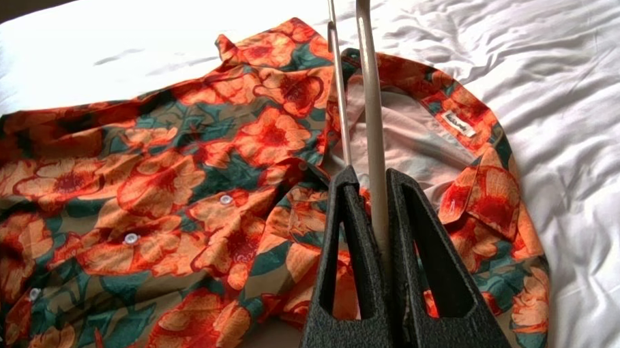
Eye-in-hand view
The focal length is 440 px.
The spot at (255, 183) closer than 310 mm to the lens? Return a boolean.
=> false
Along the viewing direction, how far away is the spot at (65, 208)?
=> 515 mm
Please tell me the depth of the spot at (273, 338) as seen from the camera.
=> 401 mm
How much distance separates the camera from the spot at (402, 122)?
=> 577 mm
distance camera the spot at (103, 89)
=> 680 mm
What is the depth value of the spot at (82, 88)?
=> 689 mm
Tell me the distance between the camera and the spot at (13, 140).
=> 598 mm
